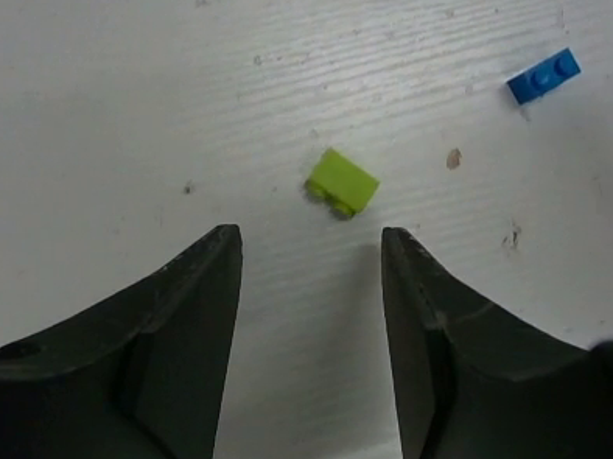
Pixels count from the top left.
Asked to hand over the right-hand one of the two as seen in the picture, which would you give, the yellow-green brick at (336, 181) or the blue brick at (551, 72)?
the blue brick

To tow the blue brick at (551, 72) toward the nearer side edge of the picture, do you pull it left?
no

